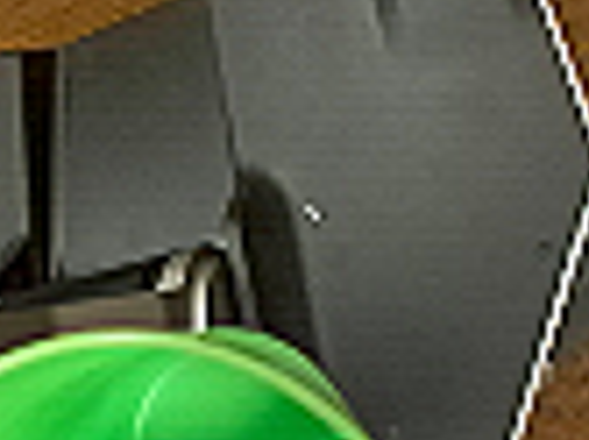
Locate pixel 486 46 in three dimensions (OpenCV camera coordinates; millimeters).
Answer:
(124, -113, 416)

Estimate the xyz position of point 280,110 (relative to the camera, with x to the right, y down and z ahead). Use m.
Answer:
(-0.010, -0.080, 0.458)

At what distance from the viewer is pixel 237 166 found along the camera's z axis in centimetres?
46.2

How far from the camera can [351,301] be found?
414mm

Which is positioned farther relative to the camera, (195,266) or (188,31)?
(188,31)

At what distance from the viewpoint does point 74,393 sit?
0.154 meters

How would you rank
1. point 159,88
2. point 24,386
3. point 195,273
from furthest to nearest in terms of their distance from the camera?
point 159,88, point 195,273, point 24,386

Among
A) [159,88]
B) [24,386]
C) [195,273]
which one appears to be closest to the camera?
[24,386]

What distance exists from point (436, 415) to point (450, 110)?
0.623ft

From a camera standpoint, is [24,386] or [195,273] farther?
[195,273]

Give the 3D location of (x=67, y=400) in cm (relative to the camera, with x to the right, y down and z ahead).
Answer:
(-5.5, 4.3, 15.4)

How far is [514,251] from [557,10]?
0.205 meters

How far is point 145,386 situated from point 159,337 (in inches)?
1.95

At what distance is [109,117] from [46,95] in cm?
7.0

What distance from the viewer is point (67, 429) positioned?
0.159 metres

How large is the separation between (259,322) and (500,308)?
0.474ft

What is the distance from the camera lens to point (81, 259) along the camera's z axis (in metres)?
0.534

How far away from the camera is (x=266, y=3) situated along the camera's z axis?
0.479 m

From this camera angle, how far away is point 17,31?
68.0cm

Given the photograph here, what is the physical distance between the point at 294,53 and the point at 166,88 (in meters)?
0.138

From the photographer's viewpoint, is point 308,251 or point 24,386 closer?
point 24,386

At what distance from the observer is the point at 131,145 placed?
54.5 centimetres

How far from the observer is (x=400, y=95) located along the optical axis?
0.430 m
